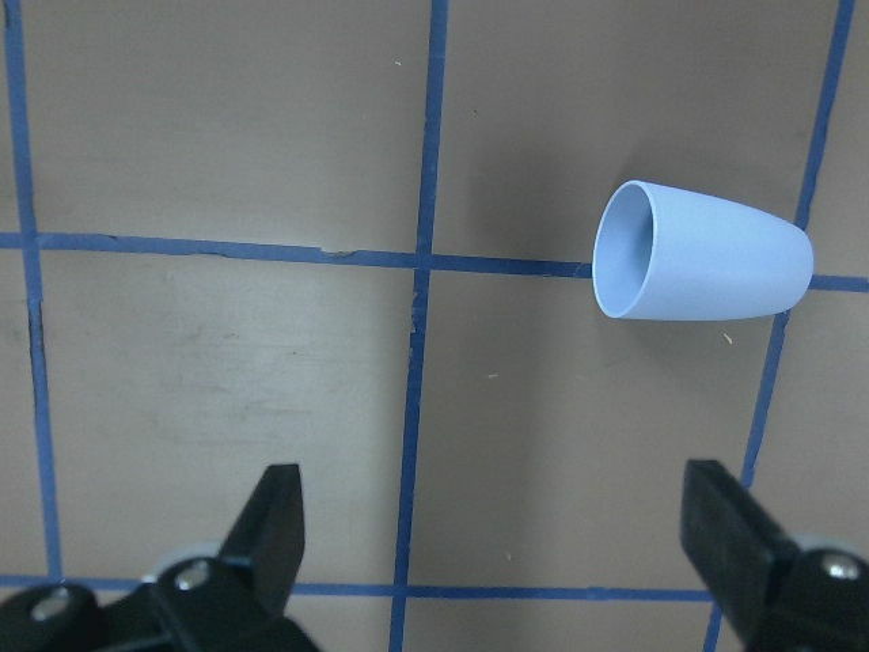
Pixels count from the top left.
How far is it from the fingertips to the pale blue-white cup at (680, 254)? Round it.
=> about 21 cm
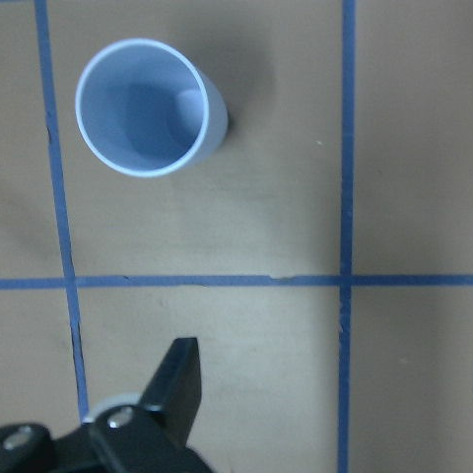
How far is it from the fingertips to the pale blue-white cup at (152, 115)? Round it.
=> about 26 cm
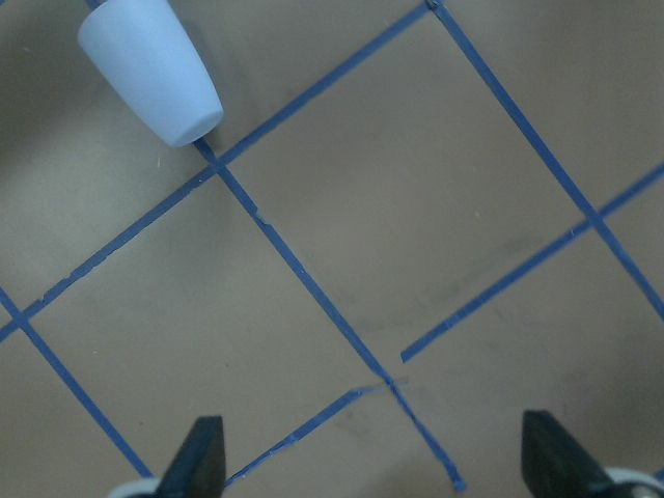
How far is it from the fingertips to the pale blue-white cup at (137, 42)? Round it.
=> about 33 cm
